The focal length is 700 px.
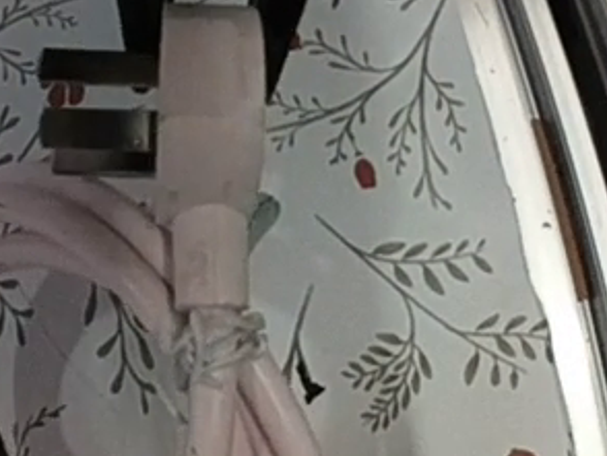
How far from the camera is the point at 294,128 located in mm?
194

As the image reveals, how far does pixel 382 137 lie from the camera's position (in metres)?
0.191

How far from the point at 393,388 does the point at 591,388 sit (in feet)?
0.181

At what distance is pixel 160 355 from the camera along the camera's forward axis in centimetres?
18.5

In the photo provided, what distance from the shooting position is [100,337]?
0.188 metres

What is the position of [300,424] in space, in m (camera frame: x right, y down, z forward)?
(0.000, 0.030, 0.104)

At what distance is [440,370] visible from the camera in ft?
0.584

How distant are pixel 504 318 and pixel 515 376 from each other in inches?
0.61

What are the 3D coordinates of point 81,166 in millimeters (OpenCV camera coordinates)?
(-35, -9, 107)

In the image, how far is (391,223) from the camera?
0.612 feet

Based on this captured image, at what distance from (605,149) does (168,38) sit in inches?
5.84

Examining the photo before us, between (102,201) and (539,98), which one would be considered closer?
(102,201)

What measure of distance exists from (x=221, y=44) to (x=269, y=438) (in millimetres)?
59

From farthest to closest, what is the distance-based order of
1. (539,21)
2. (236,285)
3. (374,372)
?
(539,21)
(374,372)
(236,285)

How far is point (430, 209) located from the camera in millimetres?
186

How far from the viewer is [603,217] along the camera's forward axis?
19.5 centimetres

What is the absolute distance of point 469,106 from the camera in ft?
0.627

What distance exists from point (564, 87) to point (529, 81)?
12 mm

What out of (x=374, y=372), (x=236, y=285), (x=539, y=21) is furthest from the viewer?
(x=539, y=21)

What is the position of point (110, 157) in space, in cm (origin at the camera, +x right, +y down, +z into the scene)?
(-3.0, -1.0, 10.5)

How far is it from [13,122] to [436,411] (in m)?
0.149

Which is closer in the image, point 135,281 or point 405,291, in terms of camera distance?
point 135,281

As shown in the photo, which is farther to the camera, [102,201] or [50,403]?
[50,403]
